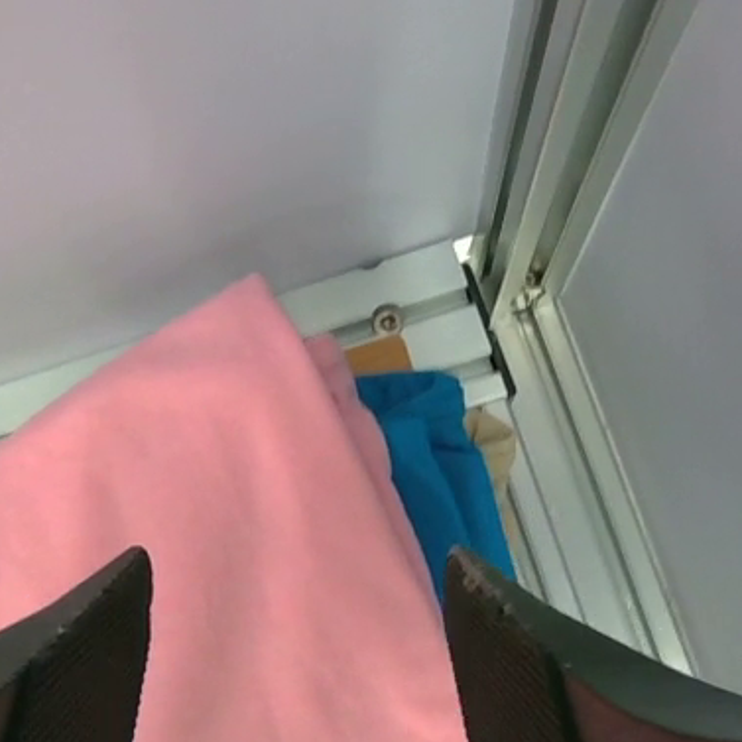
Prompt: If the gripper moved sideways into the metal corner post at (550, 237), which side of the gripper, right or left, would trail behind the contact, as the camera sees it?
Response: left

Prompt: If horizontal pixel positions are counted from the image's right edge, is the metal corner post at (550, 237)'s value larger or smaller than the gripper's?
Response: smaller

